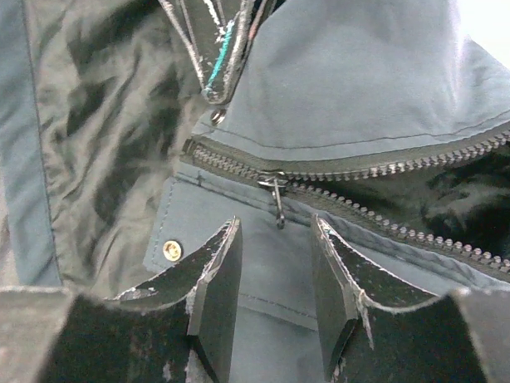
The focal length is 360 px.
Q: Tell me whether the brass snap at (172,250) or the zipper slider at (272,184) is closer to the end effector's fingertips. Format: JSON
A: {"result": "zipper slider"}
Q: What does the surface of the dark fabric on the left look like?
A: It looks wrinkled and slightly shiny.
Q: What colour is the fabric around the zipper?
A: Blue-grey
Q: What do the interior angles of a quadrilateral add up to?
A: They add up to 360 degrees.
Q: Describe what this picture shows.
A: Gripper fingers are held near the pull of a partly open zipper on a blue-grey fabric item, with another dark gripper-like tool at the top.
